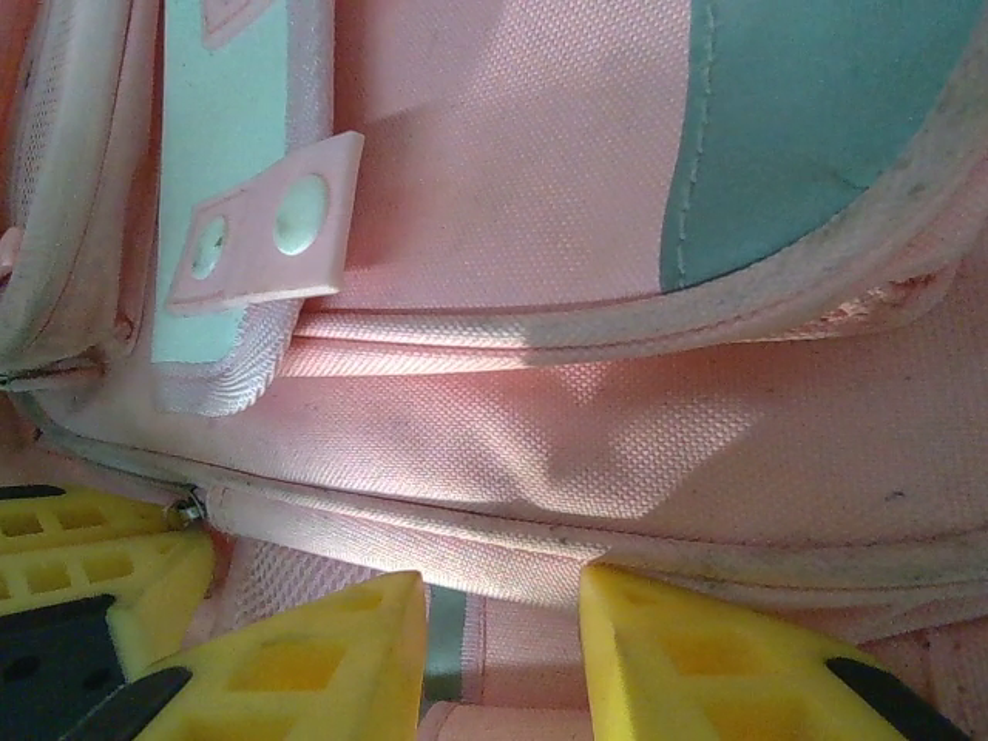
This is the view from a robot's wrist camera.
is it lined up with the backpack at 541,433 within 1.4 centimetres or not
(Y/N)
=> N.
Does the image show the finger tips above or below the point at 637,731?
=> Above.
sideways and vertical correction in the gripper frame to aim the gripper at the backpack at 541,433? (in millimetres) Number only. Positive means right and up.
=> [5, 25]
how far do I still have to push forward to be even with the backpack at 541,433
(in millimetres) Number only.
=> 9
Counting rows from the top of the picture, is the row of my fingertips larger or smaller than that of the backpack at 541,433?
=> Larger.
